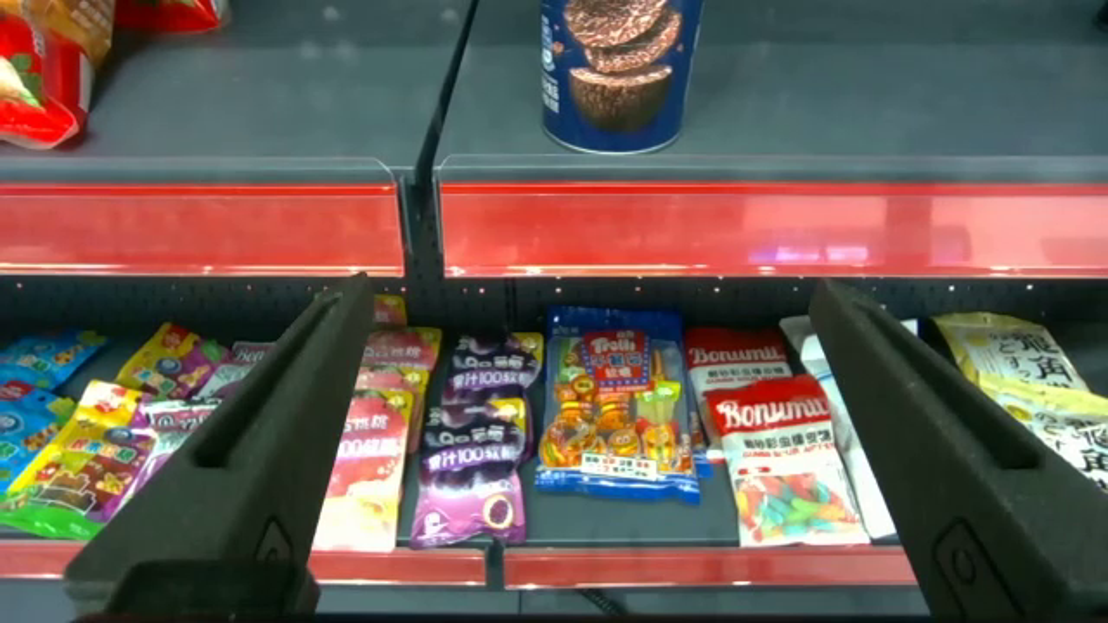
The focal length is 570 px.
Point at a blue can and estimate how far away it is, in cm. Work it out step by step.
Position in the image: (617, 42)
Opposite edges: (542, 77), (688, 77)
Span in pixels = 688 - 542 = 146 px
Physical span ≈ 6.7 cm
Depth = focal length · physical span / span in pixels = 570 · 6.7 / 146 = 26.2 cm
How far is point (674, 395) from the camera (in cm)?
60.9
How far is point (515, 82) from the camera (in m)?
0.322
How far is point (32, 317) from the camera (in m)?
0.711
